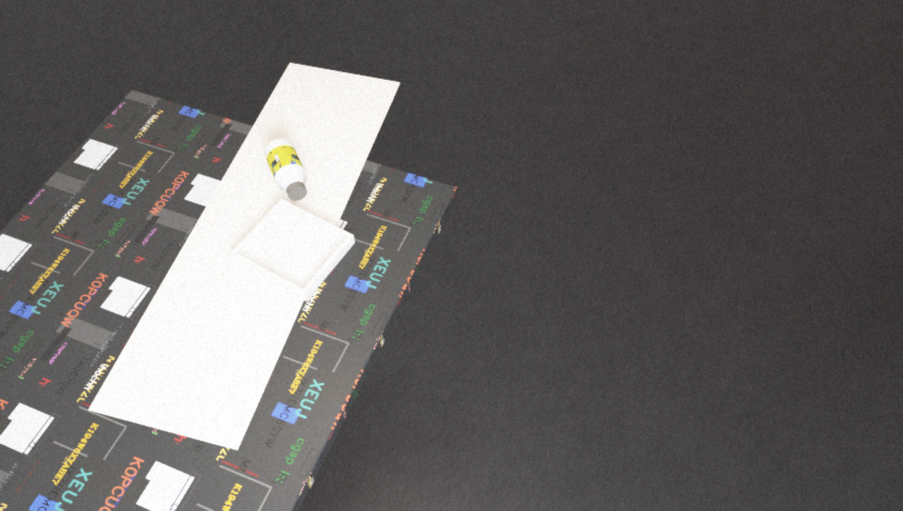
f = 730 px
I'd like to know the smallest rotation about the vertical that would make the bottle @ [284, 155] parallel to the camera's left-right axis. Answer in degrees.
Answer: approximately 65 deg
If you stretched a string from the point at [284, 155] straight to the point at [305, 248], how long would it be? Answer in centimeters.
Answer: approximately 15.7 cm
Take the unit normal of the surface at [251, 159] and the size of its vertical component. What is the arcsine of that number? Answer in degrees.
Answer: approximately 90 deg
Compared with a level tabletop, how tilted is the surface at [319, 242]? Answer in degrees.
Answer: approximately 0 deg
